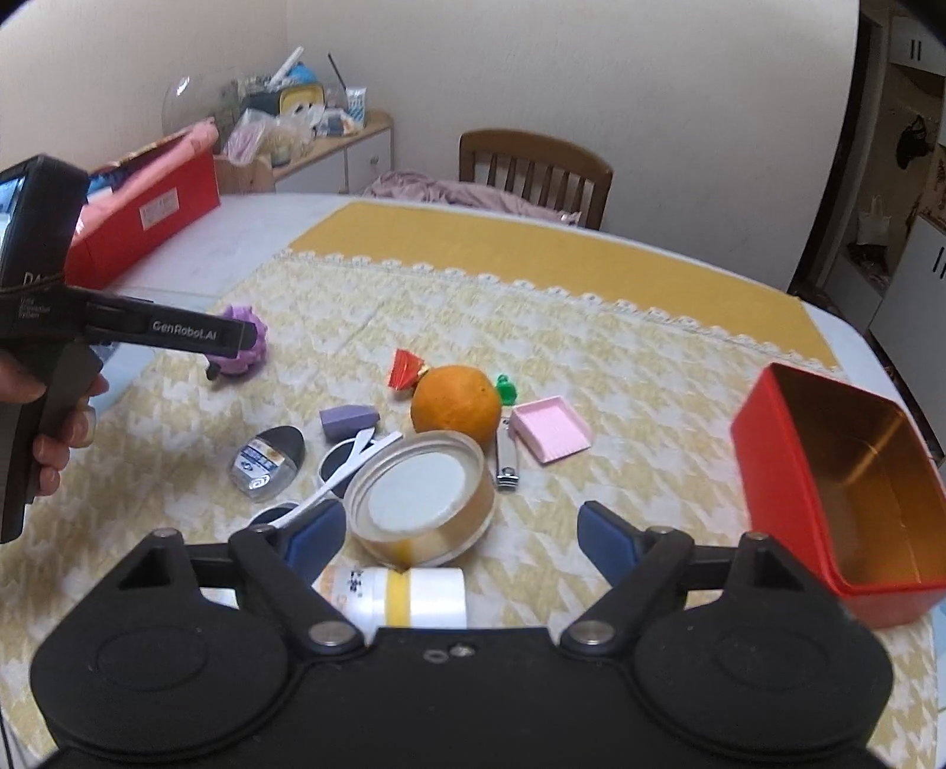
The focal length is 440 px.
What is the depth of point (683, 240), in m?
1.108
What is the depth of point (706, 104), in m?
0.824
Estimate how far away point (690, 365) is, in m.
0.354
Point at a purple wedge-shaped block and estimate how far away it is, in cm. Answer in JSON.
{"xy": [349, 419], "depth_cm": 26.8}
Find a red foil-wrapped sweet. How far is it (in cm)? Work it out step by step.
Pixel: (405, 368)
Opposite edges: (396, 392), (415, 354)
Span in pixels = sqrt((415 - 396)^2 + (392 - 354)^2) = 42 px
Real span ≈ 3.0 cm
Distance from the camera = focal length * real span / span in pixels = 440 * 3.0 / 42 = 31.4 cm
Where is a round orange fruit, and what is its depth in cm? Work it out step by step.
Pixel: (456, 403)
Opposite edges: (414, 389), (500, 416)
Span in pixels = sqrt((500 - 414)^2 + (416 - 389)^2) = 90 px
Real span ≈ 5.2 cm
Distance from the camera = focal length * real span / span in pixels = 440 * 5.2 / 90 = 25.4 cm
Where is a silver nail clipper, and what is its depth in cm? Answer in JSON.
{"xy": [506, 459], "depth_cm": 26.2}
